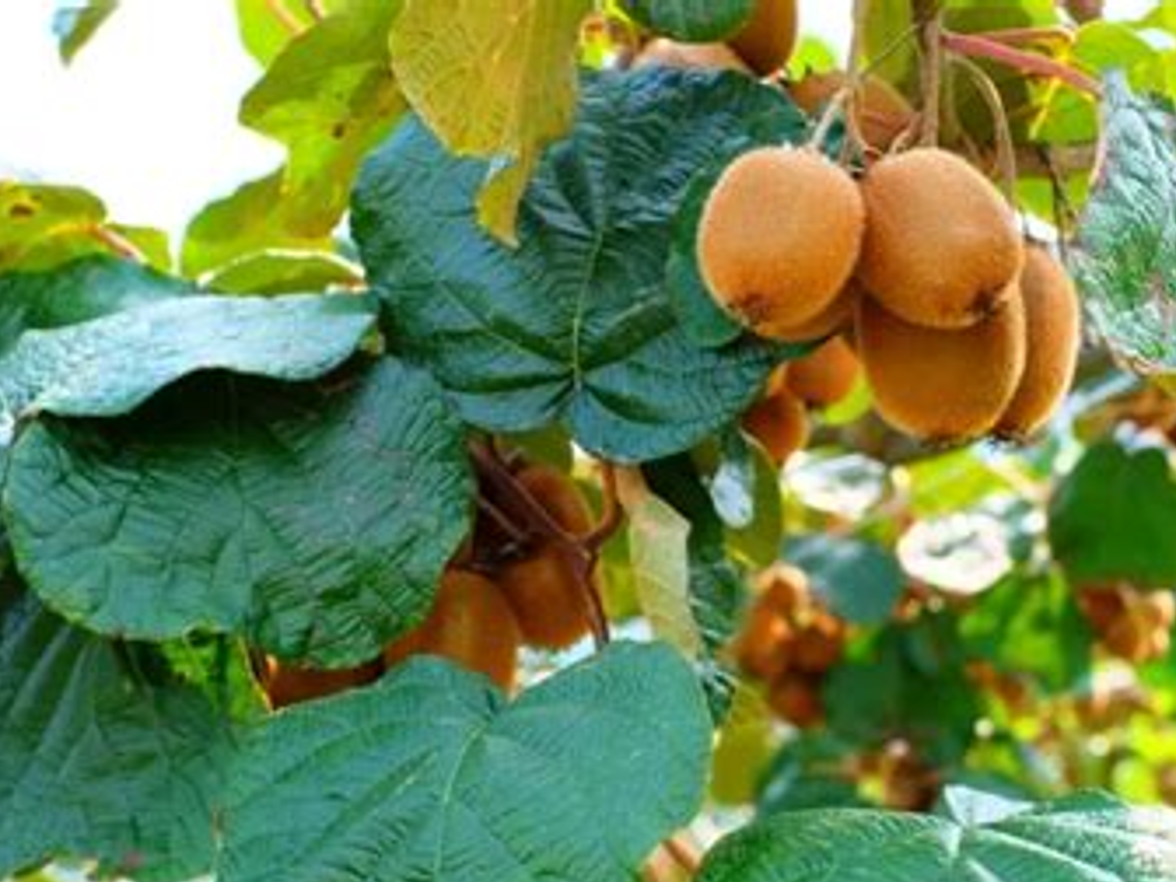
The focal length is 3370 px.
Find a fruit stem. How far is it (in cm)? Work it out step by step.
Location: (1023, 61)
Edge pixels: (946, 36), (1100, 92)
Apparent size = √((1100 - 946)² + (92 - 36)²) = 164 px
Physical size ≈ 5.4 cm
Distance = focal length × physical size / apparent size = 3370 × 5.4 / 164 = 111.0 cm
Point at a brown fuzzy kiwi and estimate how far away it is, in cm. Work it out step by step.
Location: (1044, 344)
Edge pixels: (1027, 435), (1051, 253)
Apparent size = √((1051 - 1027)² + (435 - 253)²) = 184 px
Physical size ≈ 5.9 cm
Distance = focal length × physical size / apparent size = 3370 × 5.9 / 184 = 108.1 cm
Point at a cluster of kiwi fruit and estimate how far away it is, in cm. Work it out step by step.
Location: (897, 285)
Edge pixels: (715, 187), (1072, 372)
Apparent size = √((1072 - 715)² + (372 - 187)²) = 402 px
Physical size ≈ 12.3 cm
Distance = focal length × physical size / apparent size = 3370 × 12.3 / 402 = 103.1 cm
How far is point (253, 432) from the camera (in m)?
1.092
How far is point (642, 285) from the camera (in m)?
1.120
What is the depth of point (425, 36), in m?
1.032
